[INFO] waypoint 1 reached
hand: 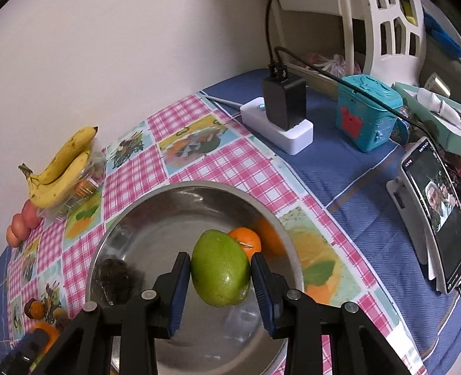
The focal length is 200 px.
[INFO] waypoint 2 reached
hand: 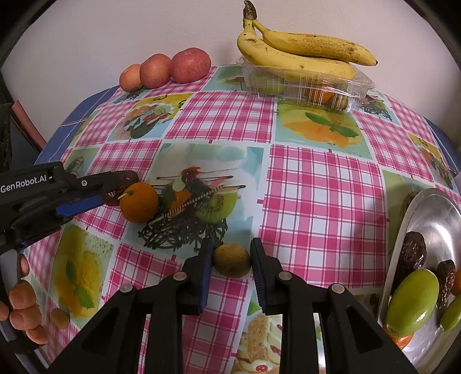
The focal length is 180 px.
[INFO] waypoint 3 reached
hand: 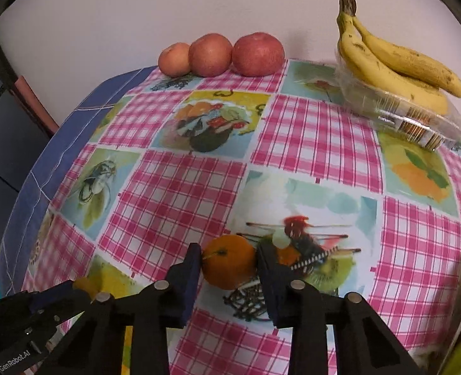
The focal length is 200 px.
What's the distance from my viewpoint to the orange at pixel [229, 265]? approx. 10.8 cm
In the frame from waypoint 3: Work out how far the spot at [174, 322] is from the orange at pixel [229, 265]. approx. 5.2 cm
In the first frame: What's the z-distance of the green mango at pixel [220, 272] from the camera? approx. 9.9 cm
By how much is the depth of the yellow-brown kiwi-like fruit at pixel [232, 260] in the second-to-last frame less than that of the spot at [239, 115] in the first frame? 22.0 cm
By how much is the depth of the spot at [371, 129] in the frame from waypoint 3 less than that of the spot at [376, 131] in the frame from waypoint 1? 2.7 cm
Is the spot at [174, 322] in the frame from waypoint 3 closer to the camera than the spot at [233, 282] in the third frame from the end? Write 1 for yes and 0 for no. 1
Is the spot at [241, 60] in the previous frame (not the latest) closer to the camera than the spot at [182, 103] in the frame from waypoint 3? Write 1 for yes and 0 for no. 1
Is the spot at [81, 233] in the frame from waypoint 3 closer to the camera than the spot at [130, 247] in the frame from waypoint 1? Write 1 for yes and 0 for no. 1
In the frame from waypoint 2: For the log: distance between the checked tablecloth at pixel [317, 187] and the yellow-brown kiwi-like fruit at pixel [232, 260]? approx. 9.3 cm
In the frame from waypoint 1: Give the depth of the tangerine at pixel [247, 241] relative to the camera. approx. 16.3 cm
